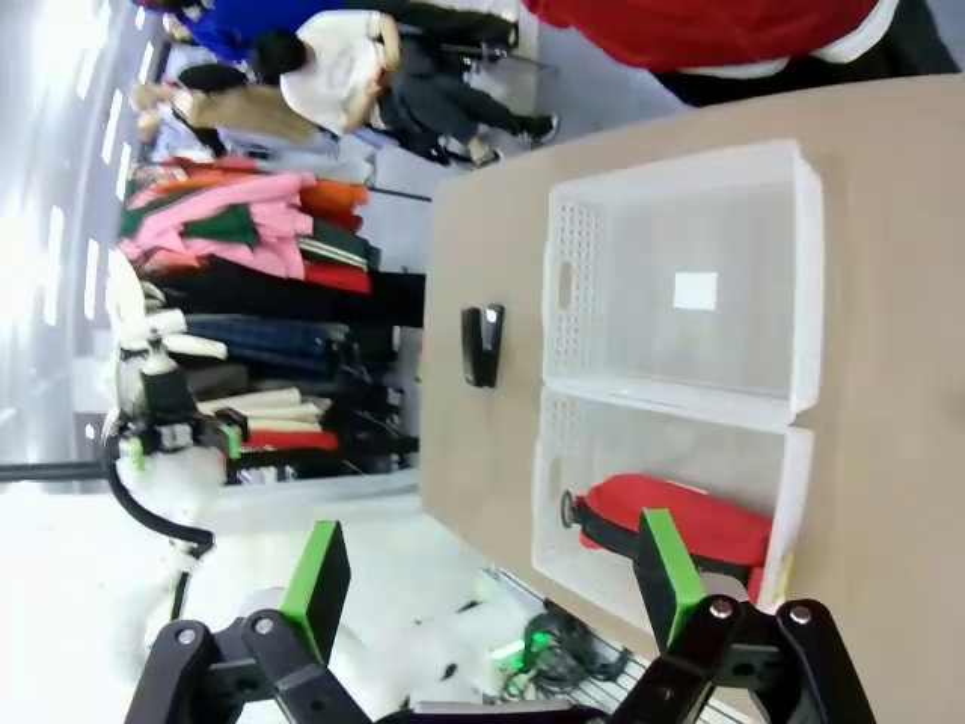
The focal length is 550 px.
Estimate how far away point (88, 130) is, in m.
3.18
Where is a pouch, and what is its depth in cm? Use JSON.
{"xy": [712, 528], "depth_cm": 41.0}
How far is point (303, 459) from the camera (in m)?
2.02
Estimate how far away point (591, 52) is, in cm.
175.0
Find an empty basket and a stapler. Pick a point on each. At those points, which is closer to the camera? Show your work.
Empty basket: at (679, 278), depth ≈ 51.6 cm
Stapler: at (480, 344), depth ≈ 76.3 cm
Compare the depths: 51.6 < 76.3
Answer: empty basket
